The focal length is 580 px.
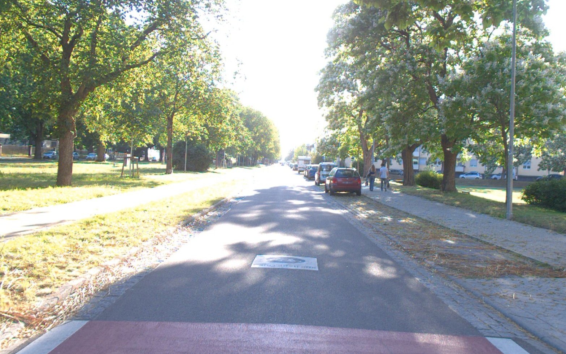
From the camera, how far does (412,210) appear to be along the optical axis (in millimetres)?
21919

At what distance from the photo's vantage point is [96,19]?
18.4 metres

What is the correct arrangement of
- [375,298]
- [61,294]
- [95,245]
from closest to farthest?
1. [61,294]
2. [375,298]
3. [95,245]

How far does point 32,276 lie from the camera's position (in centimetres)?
687

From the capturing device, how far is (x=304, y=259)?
30.4ft

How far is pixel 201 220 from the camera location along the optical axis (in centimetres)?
1549

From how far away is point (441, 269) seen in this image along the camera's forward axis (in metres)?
9.18

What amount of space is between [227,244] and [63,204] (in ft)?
24.3

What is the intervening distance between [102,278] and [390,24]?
444 inches

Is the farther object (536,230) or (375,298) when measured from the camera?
(536,230)

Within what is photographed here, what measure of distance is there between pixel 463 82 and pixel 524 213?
22.5ft

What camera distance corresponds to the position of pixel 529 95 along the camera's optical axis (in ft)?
78.0

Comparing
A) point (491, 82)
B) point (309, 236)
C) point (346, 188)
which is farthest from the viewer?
point (346, 188)

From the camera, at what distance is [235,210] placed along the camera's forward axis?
1920 centimetres

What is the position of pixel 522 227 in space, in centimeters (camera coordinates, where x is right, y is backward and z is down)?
(641, -1553, 129)

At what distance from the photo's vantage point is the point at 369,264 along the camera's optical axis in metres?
9.34

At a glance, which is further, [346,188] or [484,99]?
[346,188]

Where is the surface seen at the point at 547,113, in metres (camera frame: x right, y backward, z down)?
(10.63, -23.21, -2.42)

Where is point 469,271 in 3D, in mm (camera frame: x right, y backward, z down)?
(2858, -8921, 1371)

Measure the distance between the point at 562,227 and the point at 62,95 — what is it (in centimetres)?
1745

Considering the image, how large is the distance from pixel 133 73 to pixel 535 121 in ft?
51.9

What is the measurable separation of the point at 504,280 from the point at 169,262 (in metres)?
4.82
